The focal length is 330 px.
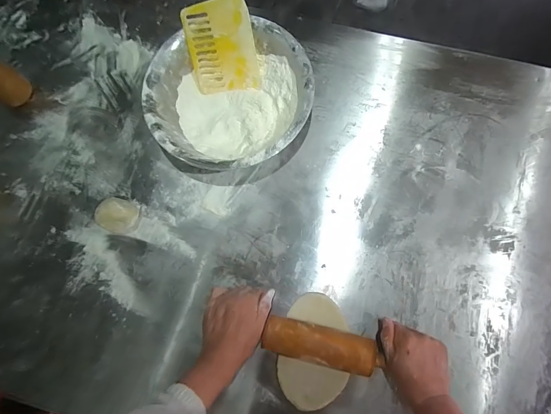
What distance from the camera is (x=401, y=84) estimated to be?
0.612 m

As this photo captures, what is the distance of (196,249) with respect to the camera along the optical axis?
601 mm

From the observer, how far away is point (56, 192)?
66.2cm

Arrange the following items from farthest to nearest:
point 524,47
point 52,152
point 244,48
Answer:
point 524,47, point 52,152, point 244,48

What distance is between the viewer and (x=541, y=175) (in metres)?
0.553

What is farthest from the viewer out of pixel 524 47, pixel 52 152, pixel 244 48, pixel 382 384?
pixel 524 47

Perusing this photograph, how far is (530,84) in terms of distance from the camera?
1.896 feet

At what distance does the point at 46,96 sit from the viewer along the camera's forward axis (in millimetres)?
707

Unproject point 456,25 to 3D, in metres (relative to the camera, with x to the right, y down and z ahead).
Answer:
(0.894, -0.896, 1.500)

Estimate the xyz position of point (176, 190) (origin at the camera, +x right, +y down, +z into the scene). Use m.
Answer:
(-0.176, -0.031, 0.629)

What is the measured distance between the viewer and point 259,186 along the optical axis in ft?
1.996

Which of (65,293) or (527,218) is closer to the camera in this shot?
(527,218)

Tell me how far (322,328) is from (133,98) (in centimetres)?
55.5

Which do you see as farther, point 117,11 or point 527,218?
point 117,11

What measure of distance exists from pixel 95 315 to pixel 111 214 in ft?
0.575

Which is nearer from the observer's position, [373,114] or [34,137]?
[373,114]

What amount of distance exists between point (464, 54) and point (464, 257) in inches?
15.68

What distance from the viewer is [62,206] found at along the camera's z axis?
0.653 metres

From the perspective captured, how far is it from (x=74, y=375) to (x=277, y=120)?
1.765 ft

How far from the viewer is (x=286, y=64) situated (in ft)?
1.946

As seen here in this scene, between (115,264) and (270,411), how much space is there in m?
0.358

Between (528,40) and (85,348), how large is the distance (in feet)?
6.802

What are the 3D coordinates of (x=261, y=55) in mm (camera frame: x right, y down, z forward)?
(-23, -288, 621)
